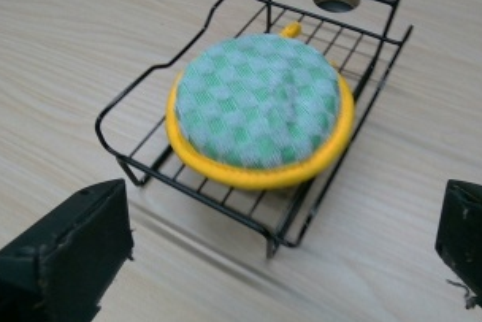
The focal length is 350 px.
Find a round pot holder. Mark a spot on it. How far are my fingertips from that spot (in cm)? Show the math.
Where the fingertips would meet: at (280, 191), depth ≈ 11.2 cm
Round pot holder: at (259, 115), depth ≈ 19.6 cm
Ahead = object depth − fingertip depth = 19.6 − 11.2 = 8.4 cm
Right of the fingertips ≈ -0.5 cm
Down from the fingertips ≈ -3.8 cm
Straight-line distance = √(ahead² + right² + down²) = √(8.4² + (-0.5)² + (-3.8)²) = 9.2 cm
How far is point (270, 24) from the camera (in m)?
0.327
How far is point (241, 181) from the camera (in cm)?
19.1
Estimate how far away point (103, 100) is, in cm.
29.7
